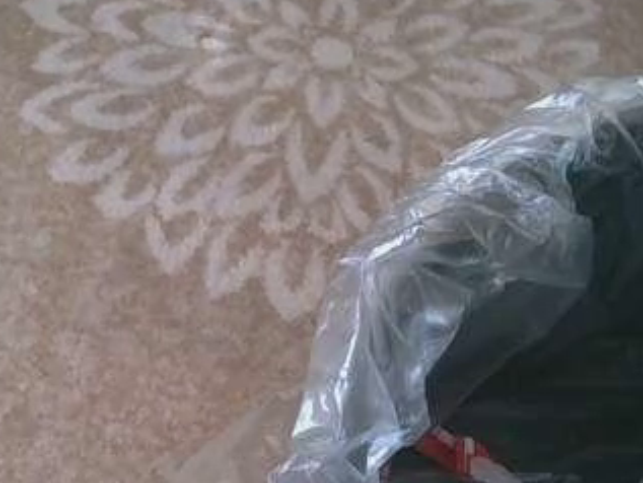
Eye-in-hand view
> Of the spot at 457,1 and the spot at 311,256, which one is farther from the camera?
spot at 457,1
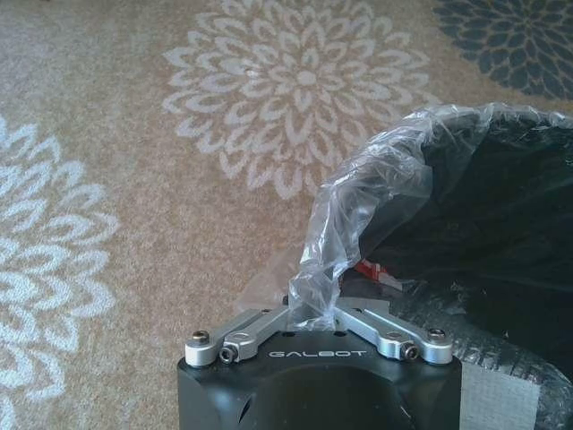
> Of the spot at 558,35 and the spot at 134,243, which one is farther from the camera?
spot at 558,35
